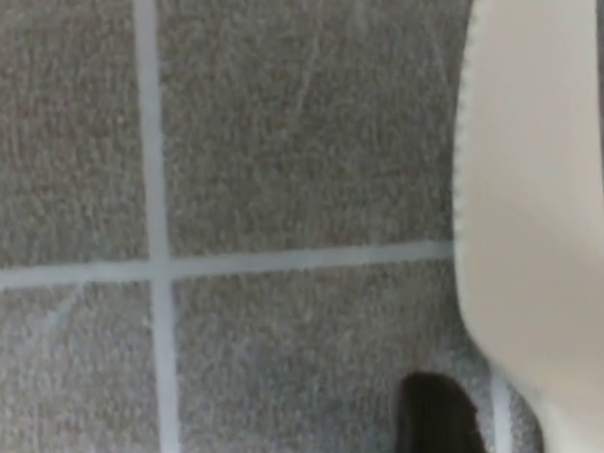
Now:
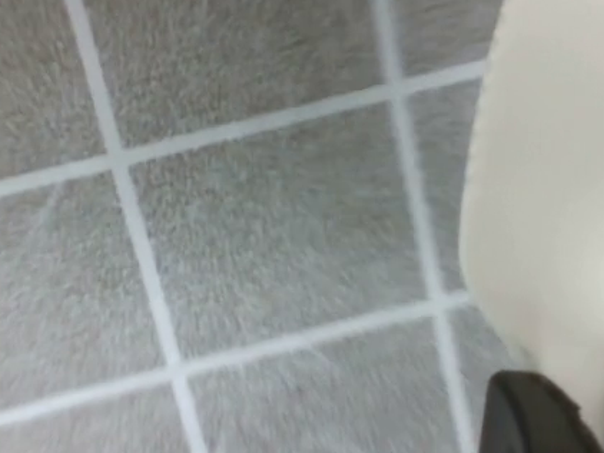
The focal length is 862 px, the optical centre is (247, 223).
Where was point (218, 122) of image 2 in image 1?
[290, 245]
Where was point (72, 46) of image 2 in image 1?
[135, 122]
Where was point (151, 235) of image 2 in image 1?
[179, 369]
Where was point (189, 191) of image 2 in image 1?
[239, 322]
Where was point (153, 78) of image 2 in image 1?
[224, 178]
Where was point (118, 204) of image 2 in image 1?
[147, 323]
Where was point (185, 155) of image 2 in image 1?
[243, 277]
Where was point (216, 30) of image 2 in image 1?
[310, 137]
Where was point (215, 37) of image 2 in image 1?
[307, 145]
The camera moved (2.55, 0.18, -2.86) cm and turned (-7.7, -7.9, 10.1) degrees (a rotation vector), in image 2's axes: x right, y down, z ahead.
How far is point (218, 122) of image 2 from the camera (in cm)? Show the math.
In image 1: (290, 245)
Lens distortion: small
Without the rotation = (290, 245) rotated by (7.7, 7.9, -10.1) degrees = (404, 110)
Shift in x = 404 − 218 = 186 px
Pixels from centre = 404 − 247 = 157 px
Depth = (focal length × move right − pixels from centre × move ahead) / shift = (862 × 2.55 − 157 × (-2.86)) / 186 = (2198.1 − (-449.02)) / 186 = 2647.12 / 186 = 14.2 cm
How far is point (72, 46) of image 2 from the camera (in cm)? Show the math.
In image 1: (135, 122)
Lens distortion: small
Without the rotation = (135, 122) rotated by (7.7, 7.9, -10.1) degrees = (226, 15)
Shift in x = 226 − 72 = 154 px
Pixels from centre = 226 − 247 = -21 px
Depth = (focal length × move right − pixels from centre × move ahead) / shift = (862 × 2.55 − (-21) × (-2.86)) / 154 = (2198.1 − 60.06) / 154 = 2138.04 / 154 = 13.9 cm
